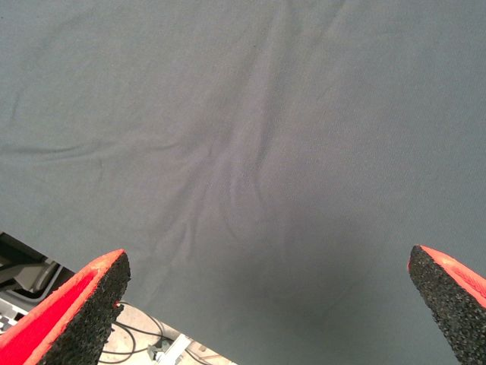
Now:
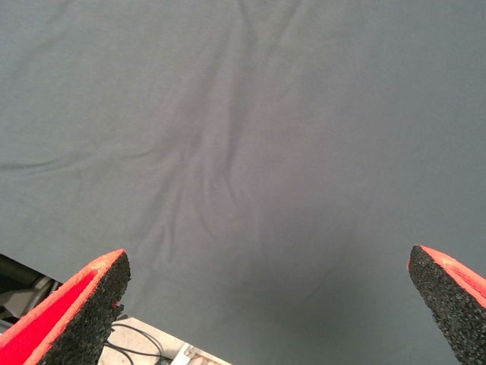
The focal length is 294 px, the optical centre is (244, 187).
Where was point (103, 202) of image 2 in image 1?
[124, 195]
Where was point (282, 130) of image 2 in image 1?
[319, 131]
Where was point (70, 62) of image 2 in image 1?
[97, 42]
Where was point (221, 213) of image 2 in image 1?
[246, 215]
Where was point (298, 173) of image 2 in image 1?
[332, 179]
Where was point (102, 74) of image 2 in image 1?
[130, 58]
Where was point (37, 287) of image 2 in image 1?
[47, 261]
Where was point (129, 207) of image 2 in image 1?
[150, 202]
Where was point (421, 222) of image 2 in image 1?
[458, 240]
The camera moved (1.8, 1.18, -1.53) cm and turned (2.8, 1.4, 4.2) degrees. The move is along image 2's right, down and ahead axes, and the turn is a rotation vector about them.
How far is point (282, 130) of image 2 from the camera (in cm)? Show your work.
In image 1: (319, 131)
Lens distortion: small
Corrected for the turn = (319, 131) rotated by (-2.8, -1.4, -4.2) degrees = (307, 141)
Shift in x = 307 − 282 = 25 px
Pixels from centre = 307 − 244 = 63 px
Depth = (focal length × move right − pixels from centre × move ahead) / shift = (294 × 1.8 − 63 × (-1.53)) / 25 = (529.2 − (-96.39)) / 25 = 625.59 / 25 = 25.0 cm
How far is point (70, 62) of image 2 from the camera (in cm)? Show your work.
In image 1: (97, 42)
Lens distortion: small
Corrected for the turn = (97, 42) rotated by (-2.8, -1.4, -4.2) degrees = (82, 69)
Shift in x = 82 − 70 = 12 px
Pixels from centre = 82 − 244 = -162 px
Depth = (focal length × move right − pixels from centre × move ahead) / shift = (294 × 1.8 − (-162) × (-1.53)) / 12 = (529.2 − 247.86) / 12 = 281.34 / 12 = 23.4 cm
